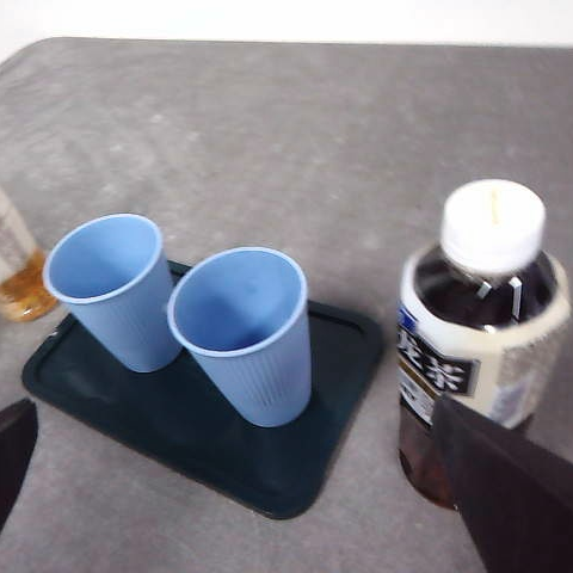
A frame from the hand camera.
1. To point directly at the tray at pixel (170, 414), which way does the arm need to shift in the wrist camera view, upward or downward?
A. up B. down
B.
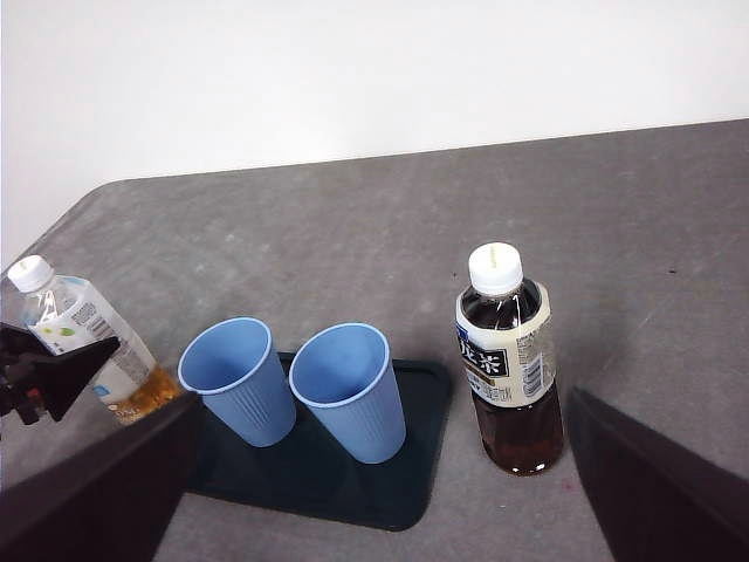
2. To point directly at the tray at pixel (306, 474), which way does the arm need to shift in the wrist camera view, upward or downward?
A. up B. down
B.
